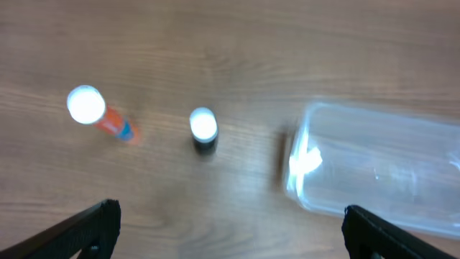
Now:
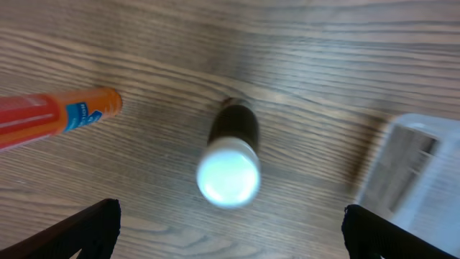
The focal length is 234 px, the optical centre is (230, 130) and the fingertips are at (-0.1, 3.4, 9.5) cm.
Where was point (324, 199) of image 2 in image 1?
[265, 186]
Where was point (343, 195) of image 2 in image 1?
[274, 182]
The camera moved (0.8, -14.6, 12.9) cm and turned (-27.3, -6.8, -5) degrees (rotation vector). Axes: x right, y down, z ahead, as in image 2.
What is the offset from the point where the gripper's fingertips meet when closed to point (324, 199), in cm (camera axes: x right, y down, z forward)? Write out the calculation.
Same point in image 1: (265, 186)
Lens distortion: small
With the camera's turn undone = (265, 186) rotated by (27.3, 6.8, 5) degrees = (294, 77)
Disparity in y = 77 − 199 = -122 px
Pixels from centre = 77 − 130 = -53 px
Depth = (focal length × move down − pixels from centre × move ahead) ÷ disparity = (234 × (-14.6) − (-53) × 12.9) ÷ (-122) = (-3416.4 − (-683.7)) ÷ (-122) = -2732.7 ÷ (-122) = 22.4 cm
Right of the camera = (x − centre x) × depth ÷ focal length = (324 − 230) × 22.4 ÷ 234 = 9.0 cm
Down from the camera = (y − centre y) × depth ÷ focal length = (199 − 130) × 22.4 ÷ 234 = 6.6 cm
From the fingertips = (right, down, depth) − fingertips = (9.0, 6.6, 22.4) − (-0.1, 3.4, 9.5) = (9.1, 3.2, 12.9) cm
If I closed now, would that point be between the fingertips? no
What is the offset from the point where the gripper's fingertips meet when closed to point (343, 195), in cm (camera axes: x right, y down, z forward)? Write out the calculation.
Same point in image 1: (274, 182)
Lens distortion: small
With the camera's turn undone = (274, 182) rotated by (27.3, 6.8, 5) degrees = (304, 73)
Disparity in y = 73 − 195 = -122 px
Pixels from centre = 73 − 130 = -57 px
Depth = (focal length × move down − pixels from centre × move ahead) ÷ disparity = (234 × (-14.6) − (-57) × 12.9) ÷ (-122) = (-3416.4 − (-735.3)) ÷ (-122) = -2681.1 ÷ (-122) = 22.0 cm
Right of the camera = (x − centre x) × depth ÷ focal length = (343 − 230) × 22.0 ÷ 234 = 10.6 cm
Down from the camera = (y − centre y) × depth ÷ focal length = (195 − 130) × 22.0 ÷ 234 = 6.1 cm
From the fingertips = (right, down, depth) − fingertips = (10.6, 6.1, 22.0) − (-0.1, 3.4, 9.5) = (10.7, 2.7, 12.5) cm
If I closed now, would that point be between the fingertips? no
